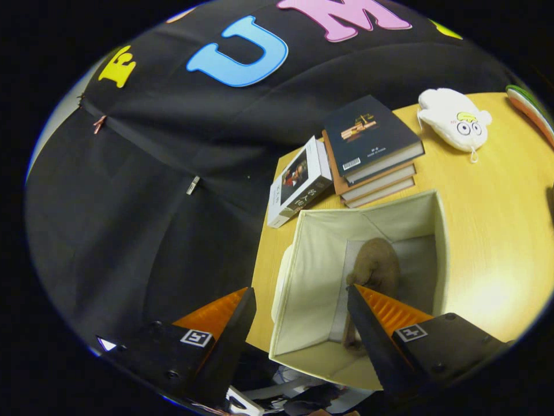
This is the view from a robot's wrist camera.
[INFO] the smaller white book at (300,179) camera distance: 47.5cm
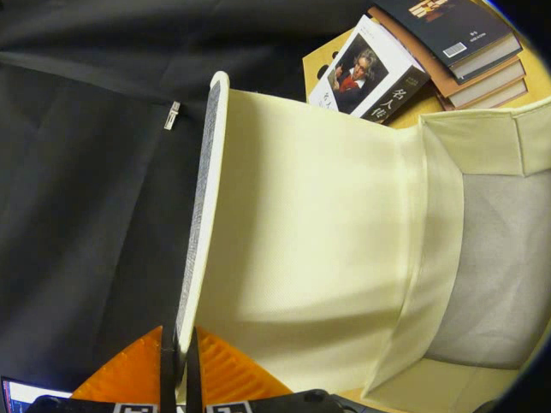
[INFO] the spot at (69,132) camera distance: 61.4cm
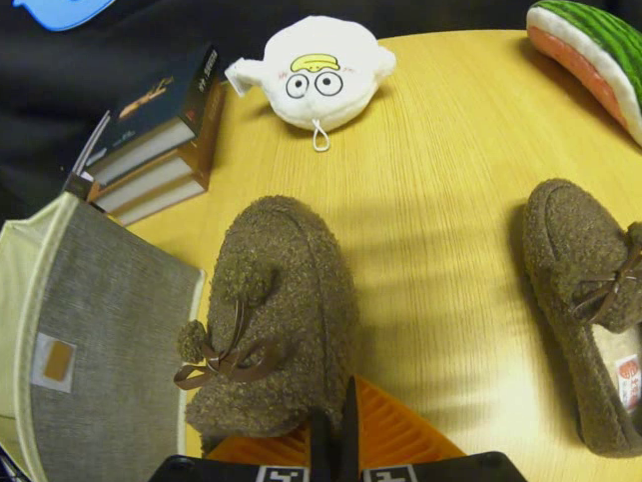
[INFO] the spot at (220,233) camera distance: 36.3cm
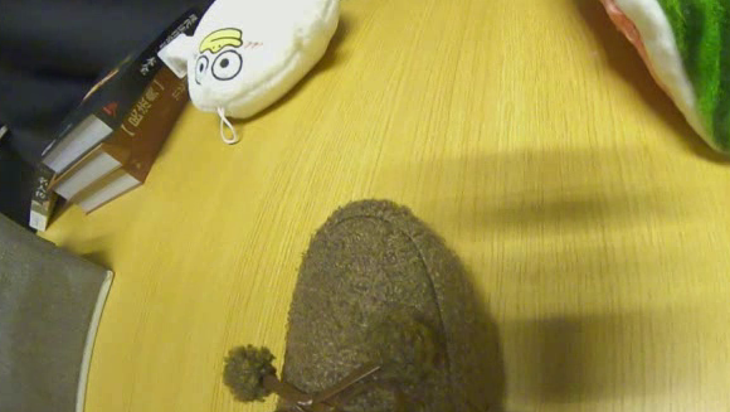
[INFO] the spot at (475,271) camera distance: 19.6cm
